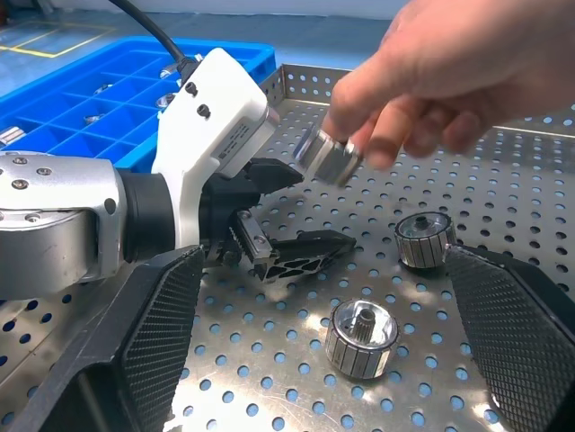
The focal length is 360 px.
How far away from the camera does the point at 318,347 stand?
0.202 meters

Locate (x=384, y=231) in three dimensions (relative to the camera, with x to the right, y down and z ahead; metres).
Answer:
(0.076, 0.012, 0.264)

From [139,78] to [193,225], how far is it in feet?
1.086

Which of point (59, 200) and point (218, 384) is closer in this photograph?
point (59, 200)

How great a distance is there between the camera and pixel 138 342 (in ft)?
0.206

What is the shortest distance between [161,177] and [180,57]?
0.207ft

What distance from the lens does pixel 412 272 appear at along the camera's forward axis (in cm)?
23.6

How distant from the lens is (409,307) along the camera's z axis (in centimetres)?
21.7

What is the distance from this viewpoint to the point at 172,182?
173 mm

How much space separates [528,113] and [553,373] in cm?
13.0

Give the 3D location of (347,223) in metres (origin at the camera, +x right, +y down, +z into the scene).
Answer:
(0.049, 0.006, 0.274)

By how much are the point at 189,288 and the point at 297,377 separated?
12.7cm

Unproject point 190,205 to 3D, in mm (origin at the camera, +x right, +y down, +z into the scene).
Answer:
(-44, -5, 170)

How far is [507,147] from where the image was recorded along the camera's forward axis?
1.074 feet

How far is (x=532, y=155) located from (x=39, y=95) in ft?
1.665

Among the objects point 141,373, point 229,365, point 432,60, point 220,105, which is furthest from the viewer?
point 229,365

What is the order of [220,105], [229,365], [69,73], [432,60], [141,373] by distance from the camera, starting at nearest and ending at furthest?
[141,373] → [432,60] → [220,105] → [229,365] → [69,73]

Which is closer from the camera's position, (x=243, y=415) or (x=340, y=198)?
(x=243, y=415)

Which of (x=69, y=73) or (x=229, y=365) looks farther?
(x=69, y=73)

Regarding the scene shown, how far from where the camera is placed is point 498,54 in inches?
4.62

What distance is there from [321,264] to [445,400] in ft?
0.330

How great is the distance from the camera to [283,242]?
20.8 centimetres

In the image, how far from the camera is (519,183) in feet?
0.953
